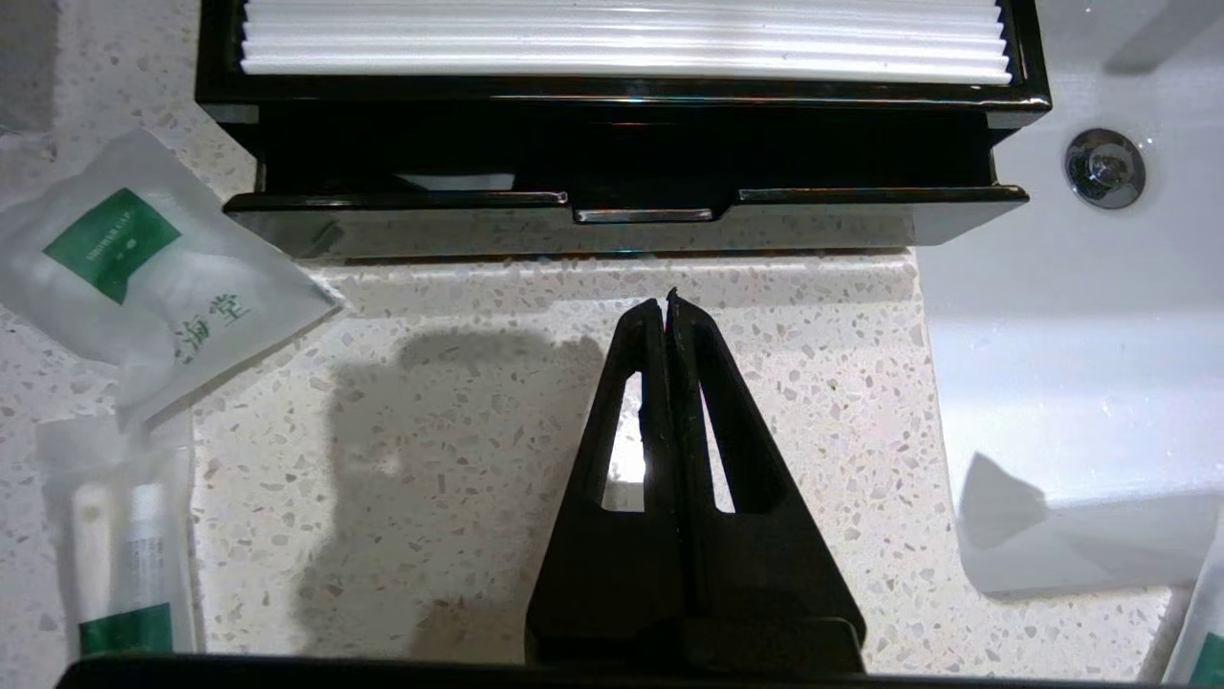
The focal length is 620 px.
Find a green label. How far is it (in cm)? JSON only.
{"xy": [114, 259], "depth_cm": 18.1}
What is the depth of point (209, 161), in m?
0.21
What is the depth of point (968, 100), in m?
0.16
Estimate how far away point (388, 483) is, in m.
0.20
